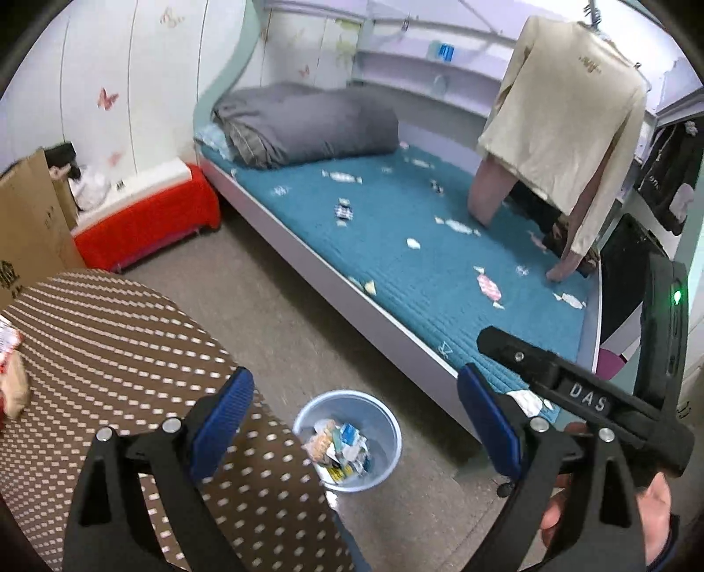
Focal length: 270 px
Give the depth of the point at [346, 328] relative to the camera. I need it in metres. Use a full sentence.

The distance between the lens and the point at [346, 328] is 1.056 m.

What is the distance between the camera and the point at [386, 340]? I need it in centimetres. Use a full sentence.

Looking through the camera, the point at [386, 340] is about 65.3 cm away.

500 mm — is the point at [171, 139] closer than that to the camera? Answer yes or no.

no

